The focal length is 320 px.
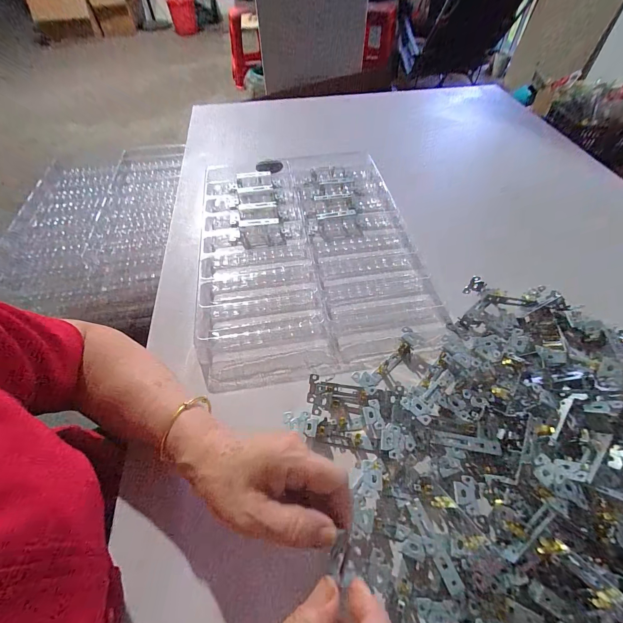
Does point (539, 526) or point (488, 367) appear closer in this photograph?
point (539, 526)

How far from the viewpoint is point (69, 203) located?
762 millimetres

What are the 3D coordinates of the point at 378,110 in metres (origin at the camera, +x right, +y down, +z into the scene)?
(0.219, -0.656, 1.030)

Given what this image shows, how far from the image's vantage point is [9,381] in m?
0.25

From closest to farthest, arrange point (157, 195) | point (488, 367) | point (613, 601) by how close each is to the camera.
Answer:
point (613, 601) < point (488, 367) < point (157, 195)

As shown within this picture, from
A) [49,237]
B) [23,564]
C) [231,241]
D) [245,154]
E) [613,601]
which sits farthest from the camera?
[245,154]

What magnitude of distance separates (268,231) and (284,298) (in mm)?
157

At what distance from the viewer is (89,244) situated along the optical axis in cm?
64.4

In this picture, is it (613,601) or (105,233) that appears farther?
(105,233)

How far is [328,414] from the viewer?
352mm

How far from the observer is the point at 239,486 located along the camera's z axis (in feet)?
0.75

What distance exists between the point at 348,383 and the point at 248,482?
17.9 centimetres

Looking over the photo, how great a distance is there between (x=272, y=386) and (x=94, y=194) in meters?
0.71

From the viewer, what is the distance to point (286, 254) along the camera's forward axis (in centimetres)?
53.8

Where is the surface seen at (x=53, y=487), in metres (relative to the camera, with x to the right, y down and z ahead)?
(-0.172, 0.117, 0.211)

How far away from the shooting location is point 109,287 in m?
0.63

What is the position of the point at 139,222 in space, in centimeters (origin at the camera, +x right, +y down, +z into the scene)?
(-39.0, -20.1, 71.8)

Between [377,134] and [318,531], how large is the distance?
3.872 ft

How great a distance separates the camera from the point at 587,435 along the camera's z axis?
29.5cm

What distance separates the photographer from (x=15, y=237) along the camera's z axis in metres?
0.67

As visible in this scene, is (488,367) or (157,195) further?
(157,195)

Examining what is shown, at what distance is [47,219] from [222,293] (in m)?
0.54

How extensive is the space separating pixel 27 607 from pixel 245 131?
1389mm
